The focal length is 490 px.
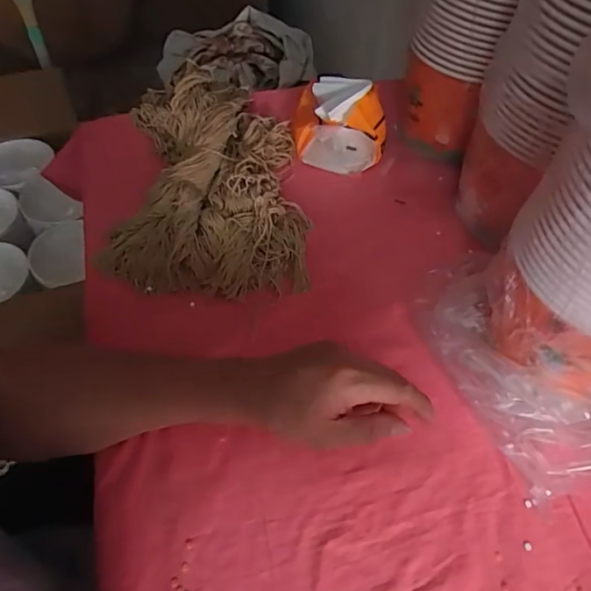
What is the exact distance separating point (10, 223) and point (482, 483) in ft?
3.30

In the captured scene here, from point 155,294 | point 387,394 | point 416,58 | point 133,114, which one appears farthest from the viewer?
point 133,114

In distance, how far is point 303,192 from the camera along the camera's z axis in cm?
64.5

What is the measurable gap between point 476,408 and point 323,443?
0.16m

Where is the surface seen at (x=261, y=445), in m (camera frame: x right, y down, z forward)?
(-0.030, 0.134, 0.443)

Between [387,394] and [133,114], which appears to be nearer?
[387,394]

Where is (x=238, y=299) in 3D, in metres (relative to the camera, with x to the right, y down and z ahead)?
(-0.062, 0.004, 0.529)

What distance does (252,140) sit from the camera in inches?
25.08

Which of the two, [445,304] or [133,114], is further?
[133,114]

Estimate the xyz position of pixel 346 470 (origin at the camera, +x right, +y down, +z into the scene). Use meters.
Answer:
(0.045, 0.154, 0.437)

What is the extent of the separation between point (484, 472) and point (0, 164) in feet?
3.92

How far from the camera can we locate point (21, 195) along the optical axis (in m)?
1.04

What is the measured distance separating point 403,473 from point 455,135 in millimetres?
434

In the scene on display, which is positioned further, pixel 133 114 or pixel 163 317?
pixel 133 114

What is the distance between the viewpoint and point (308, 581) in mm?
389

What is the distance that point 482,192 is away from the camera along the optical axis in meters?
0.56

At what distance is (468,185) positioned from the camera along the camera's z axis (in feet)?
1.90

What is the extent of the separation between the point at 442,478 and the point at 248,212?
0.34 m

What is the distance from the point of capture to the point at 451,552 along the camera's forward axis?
1.319ft

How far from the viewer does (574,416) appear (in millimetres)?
431

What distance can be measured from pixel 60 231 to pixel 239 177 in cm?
61.0

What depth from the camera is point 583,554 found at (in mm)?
407

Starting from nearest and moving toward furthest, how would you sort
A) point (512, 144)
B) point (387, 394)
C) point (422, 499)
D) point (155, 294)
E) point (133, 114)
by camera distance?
point (387, 394) → point (422, 499) → point (512, 144) → point (155, 294) → point (133, 114)
